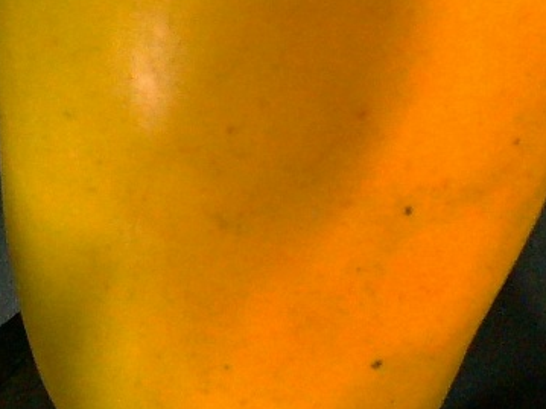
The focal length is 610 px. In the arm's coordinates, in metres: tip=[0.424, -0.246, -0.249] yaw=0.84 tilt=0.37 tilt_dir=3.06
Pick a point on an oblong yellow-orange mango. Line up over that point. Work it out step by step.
Oblong yellow-orange mango: pixel (294, 122)
Where the gripper would land: (311, 264)
Offset right in the image ≈ 0.005 m (measured parallel to the ground, though from here the point appears left of the landing spot)
Offset up in the image ≈ 0.034 m
Image right, in the arm's axes = (cos(yaw), sin(yaw)) = (cos(0.84), sin(0.84)) = (0.667, 0.745)
Image up, in the arm's axes = (-sin(yaw), cos(yaw)) = (-0.745, 0.667)
Move = offset right × image right + offset up × image up = 0.005 × (0.667, 0.745) + 0.034 × (-0.745, 0.667) = (-0.022, 0.026) m
Goal = tip + move = (0.424, -0.246) + (-0.022, 0.026) = (0.402, -0.220) m
Distance to move = √((-0.022)² + 0.026²) = 0.034 m
Already lined up (within 0.02 m)? 0.034 ≥ 0.02, so no
